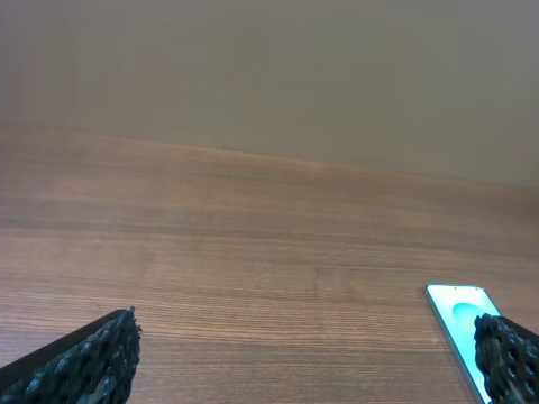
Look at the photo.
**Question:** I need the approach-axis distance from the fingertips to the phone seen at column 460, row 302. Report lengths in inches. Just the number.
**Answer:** 8.7

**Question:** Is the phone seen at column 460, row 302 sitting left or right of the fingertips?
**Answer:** right

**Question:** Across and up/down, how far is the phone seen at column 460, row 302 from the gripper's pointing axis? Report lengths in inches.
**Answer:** right by 5.9 / down by 7.3

